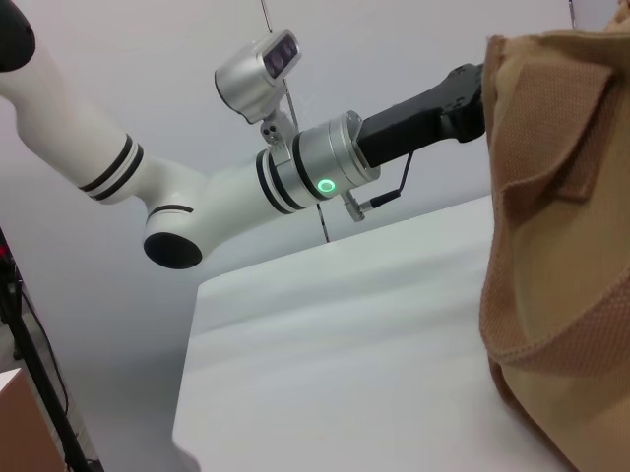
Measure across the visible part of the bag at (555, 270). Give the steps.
Physical size ≈ 23.6 cm
Edge pixels: (555, 32), (555, 451)
Size in pixels = 451 - 32 = 419 px
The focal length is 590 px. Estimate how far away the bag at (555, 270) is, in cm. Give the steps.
Distance = focal length · physical size / size in pixels = 590 · 23.6 / 419 = 33.2 cm
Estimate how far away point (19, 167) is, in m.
0.780
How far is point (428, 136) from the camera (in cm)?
48.1
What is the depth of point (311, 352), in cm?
53.9
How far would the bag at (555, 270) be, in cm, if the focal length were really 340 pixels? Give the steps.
Distance = focal length · physical size / size in pixels = 340 · 23.6 / 419 = 19.2 cm
